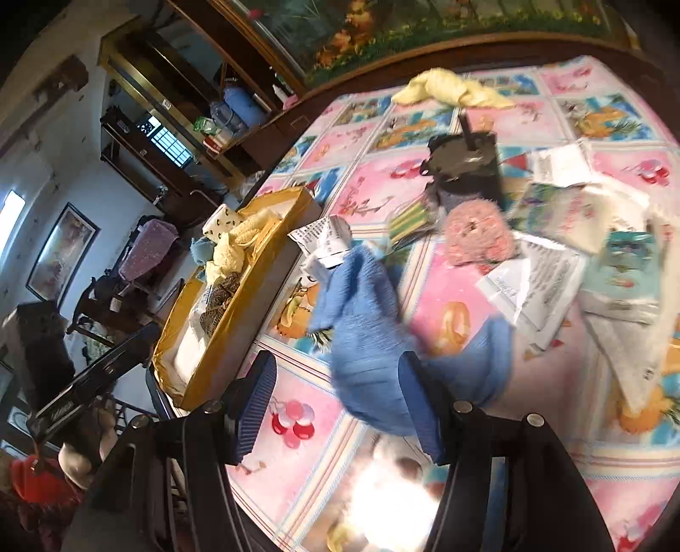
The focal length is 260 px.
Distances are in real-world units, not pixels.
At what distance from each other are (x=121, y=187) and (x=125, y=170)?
0.322 metres

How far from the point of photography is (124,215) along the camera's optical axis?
344.5 cm

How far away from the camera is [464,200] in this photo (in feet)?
0.557

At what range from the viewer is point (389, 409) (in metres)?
0.140

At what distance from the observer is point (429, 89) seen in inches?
12.47

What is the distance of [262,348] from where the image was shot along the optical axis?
25.2 cm

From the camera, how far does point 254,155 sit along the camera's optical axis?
1.617 metres

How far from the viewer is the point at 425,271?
198mm

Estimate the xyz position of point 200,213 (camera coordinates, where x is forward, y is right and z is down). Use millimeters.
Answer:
(3407, -2017, -1097)

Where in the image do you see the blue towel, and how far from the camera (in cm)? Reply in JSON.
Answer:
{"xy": [366, 340], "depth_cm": 15.8}

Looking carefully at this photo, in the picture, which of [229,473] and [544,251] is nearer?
[544,251]

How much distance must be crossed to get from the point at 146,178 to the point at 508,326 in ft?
17.403

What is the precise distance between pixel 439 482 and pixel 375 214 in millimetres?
244

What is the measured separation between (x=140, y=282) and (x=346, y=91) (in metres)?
3.660

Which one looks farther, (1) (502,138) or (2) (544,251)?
(1) (502,138)

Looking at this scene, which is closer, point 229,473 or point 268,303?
point 229,473

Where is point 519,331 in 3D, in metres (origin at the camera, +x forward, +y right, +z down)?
(0.134, 0.114, 0.027)

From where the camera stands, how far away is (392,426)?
0.449 feet
